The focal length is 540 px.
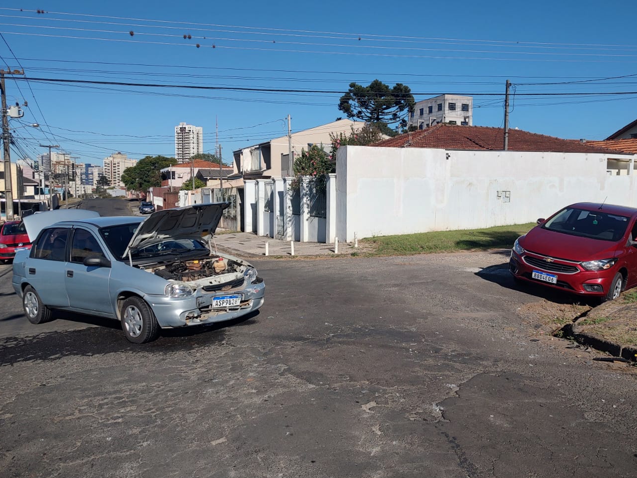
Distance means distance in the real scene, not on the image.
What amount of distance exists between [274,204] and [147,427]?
68.3 ft

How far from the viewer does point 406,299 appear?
9.66 m

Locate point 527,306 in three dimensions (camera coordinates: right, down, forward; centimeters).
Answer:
(358, 115, 915)

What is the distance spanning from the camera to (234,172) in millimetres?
63478

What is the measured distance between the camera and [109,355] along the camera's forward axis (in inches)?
269

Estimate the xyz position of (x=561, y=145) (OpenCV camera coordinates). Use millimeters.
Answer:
(15230, -5858, 33063)

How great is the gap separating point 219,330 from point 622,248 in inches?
269

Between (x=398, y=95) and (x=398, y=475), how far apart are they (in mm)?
48893

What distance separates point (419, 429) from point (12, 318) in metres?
7.97

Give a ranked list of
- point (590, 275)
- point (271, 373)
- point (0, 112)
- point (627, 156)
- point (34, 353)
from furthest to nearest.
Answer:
point (0, 112) → point (627, 156) → point (590, 275) → point (34, 353) → point (271, 373)

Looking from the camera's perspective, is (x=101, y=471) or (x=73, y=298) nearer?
(x=101, y=471)

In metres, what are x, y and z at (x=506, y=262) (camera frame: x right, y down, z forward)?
(4.89, 0.60, 13.83)

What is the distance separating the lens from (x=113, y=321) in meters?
8.70

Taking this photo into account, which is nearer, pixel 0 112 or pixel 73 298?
pixel 73 298

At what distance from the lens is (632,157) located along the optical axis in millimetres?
26939

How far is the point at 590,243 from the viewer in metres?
9.20

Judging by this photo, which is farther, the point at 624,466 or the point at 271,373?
the point at 271,373

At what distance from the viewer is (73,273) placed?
26.0 ft

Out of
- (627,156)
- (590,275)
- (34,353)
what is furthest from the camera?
(627,156)

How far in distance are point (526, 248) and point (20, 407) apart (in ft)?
26.4

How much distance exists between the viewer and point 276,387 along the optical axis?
215 inches

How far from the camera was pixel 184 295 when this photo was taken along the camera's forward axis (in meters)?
6.99

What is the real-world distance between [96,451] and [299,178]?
1899 centimetres
